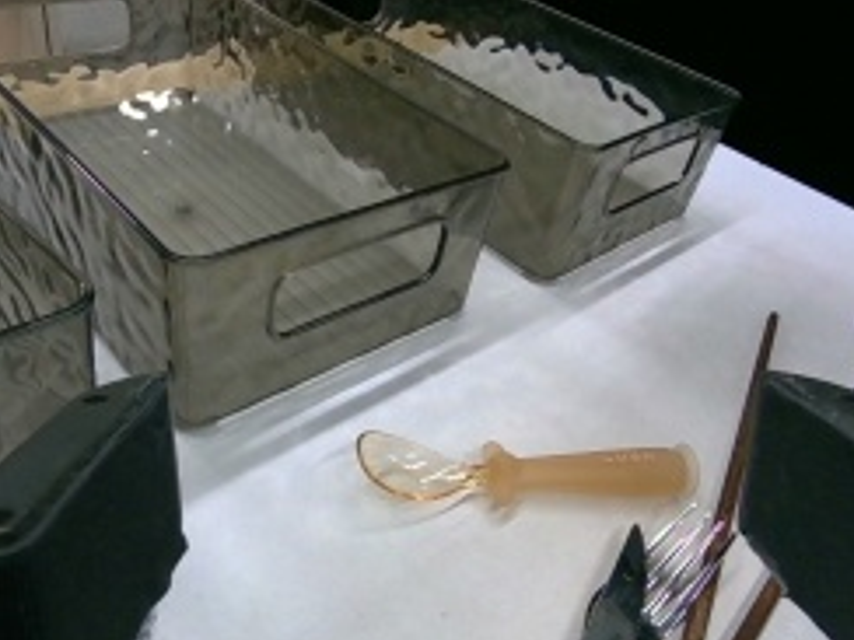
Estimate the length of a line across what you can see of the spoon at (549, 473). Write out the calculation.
Physical size ≈ 12.4 cm
Edges: (361, 464), (693, 480)
Apparent size = √((693 - 361)² + (480 - 464)²) = 332 px
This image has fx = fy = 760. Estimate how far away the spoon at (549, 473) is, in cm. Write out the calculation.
Depth = focal length × physical size / apparent size = 760 × 12.4 / 332 = 28.4 cm
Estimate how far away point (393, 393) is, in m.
0.31
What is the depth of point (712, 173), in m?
0.52
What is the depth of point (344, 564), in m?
0.24
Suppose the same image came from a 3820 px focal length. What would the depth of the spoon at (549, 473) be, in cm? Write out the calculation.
Depth = focal length × physical size / apparent size = 3820 × 12.4 / 332 = 142.7 cm
